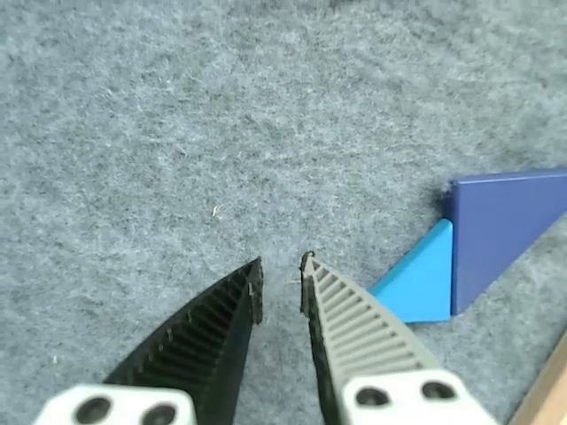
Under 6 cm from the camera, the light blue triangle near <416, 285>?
No
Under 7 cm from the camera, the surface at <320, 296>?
No
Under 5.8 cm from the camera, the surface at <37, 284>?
No
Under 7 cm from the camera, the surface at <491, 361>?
No
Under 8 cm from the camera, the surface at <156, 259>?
No
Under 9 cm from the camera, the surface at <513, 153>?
No
